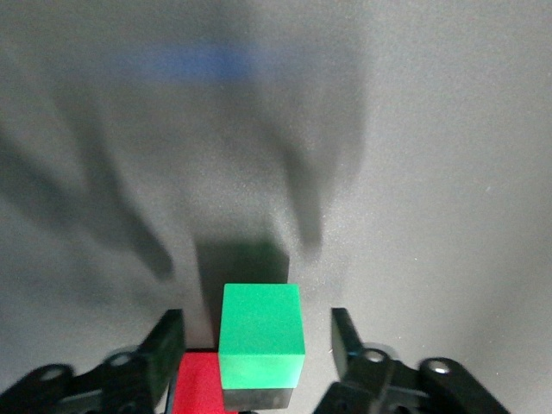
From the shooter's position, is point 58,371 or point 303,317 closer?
point 58,371

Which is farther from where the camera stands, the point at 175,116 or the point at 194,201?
the point at 194,201

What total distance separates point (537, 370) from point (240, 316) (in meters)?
0.272

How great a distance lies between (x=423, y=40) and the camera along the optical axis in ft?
0.354

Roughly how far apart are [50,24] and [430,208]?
0.155m

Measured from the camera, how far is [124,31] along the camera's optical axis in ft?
0.322

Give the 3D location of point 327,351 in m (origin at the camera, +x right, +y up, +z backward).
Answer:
(0.031, -0.091, -0.214)

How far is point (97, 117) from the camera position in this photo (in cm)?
11.2

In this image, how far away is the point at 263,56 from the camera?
10.6cm

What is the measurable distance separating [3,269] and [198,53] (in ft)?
0.432

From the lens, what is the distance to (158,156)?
12.3 cm

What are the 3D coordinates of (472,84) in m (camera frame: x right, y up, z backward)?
(0.069, 0.045, -0.118)

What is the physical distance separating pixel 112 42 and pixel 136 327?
144 mm

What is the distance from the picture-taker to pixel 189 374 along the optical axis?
0.175 metres

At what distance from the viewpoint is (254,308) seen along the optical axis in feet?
0.447

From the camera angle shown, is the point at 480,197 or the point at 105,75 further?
the point at 480,197

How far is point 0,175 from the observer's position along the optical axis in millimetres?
122

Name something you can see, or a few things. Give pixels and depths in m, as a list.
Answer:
- green cube [261,331]: 0.128 m
- red cube [203,384]: 0.171 m
- black cube [255,398]: 0.144 m
